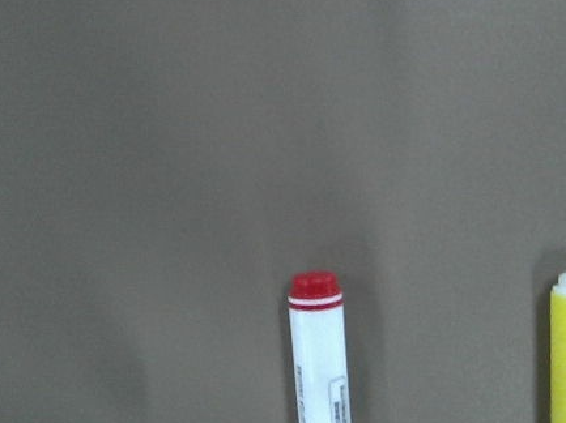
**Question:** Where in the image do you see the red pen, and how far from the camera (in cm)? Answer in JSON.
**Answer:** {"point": [324, 418], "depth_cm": 17.0}

